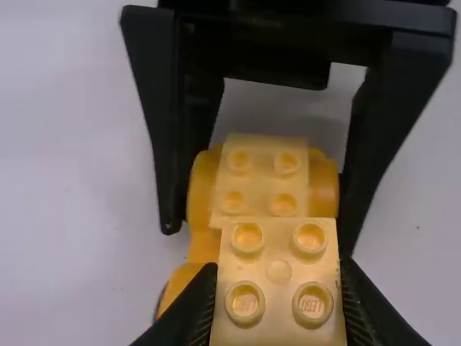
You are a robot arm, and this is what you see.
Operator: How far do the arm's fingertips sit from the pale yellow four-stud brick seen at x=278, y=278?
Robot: It's 8 millimeters.
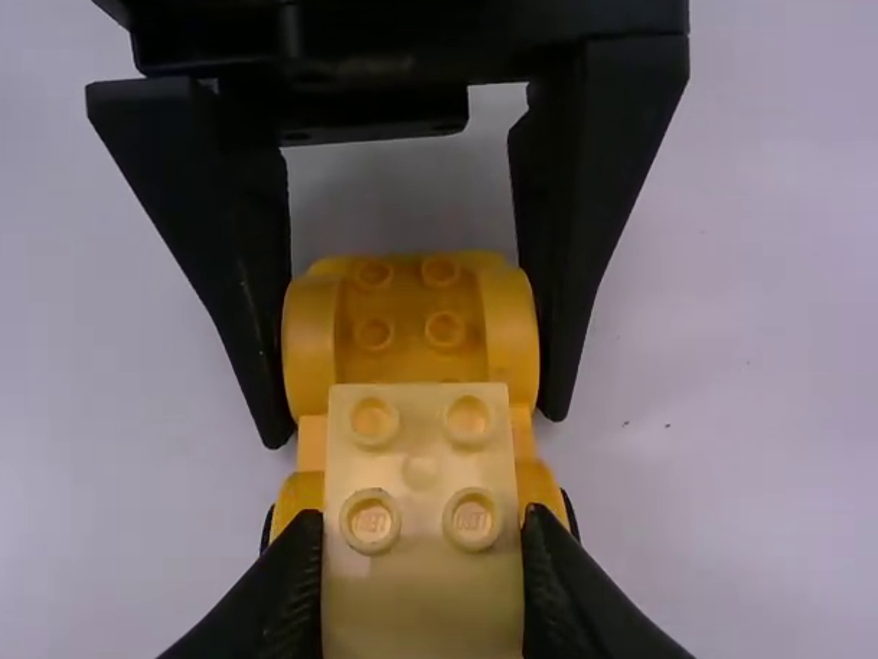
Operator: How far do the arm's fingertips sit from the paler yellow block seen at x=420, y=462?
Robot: It's 13 millimeters.
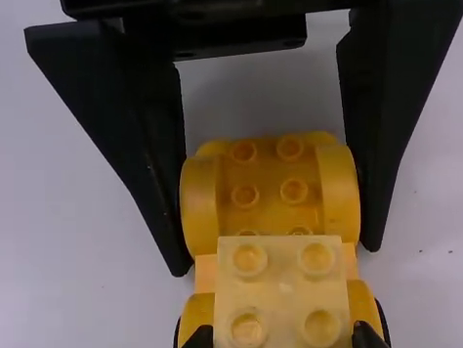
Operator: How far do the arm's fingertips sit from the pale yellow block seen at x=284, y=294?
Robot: It's 13 millimeters.
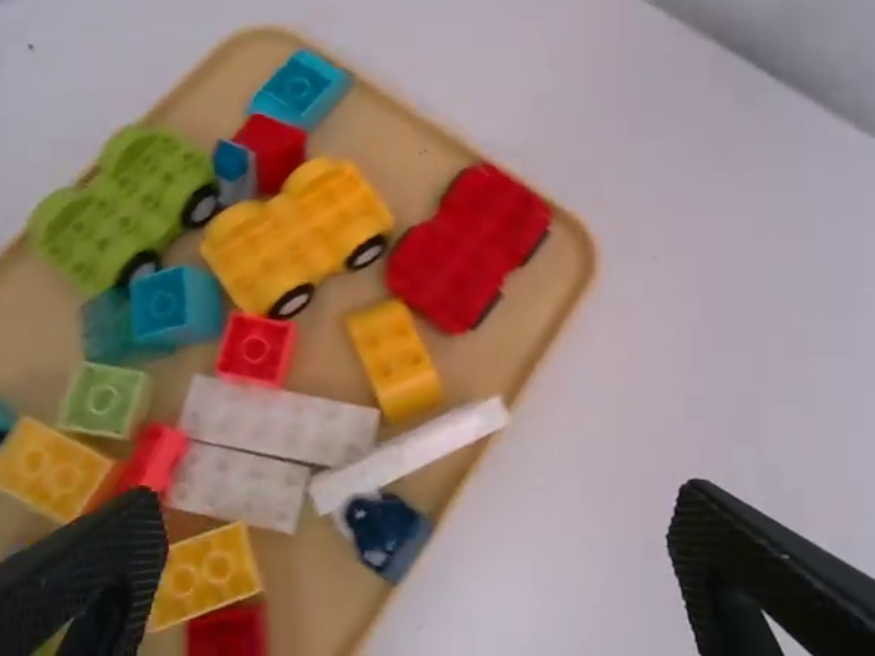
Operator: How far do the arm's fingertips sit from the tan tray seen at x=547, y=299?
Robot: It's 252 millimeters.
